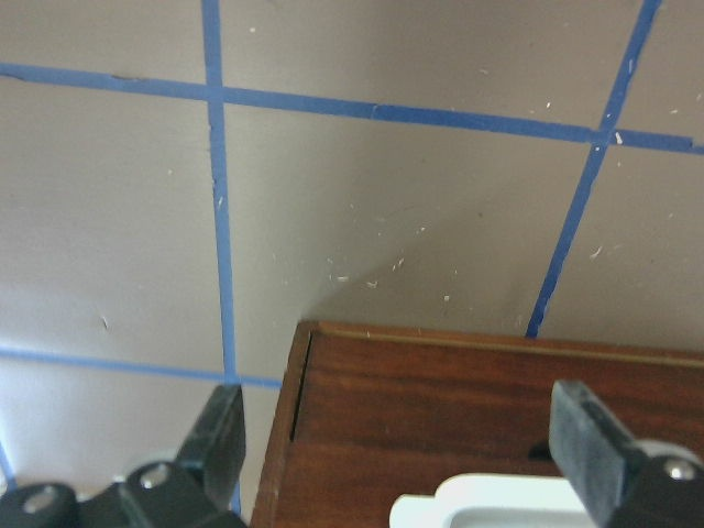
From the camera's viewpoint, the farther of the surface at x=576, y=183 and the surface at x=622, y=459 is the surface at x=576, y=183.
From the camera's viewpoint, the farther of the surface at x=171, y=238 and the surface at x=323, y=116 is the surface at x=171, y=238.
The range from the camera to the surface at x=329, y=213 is 35.2 centimetres.
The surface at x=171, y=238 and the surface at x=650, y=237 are 33.4 centimetres apart.
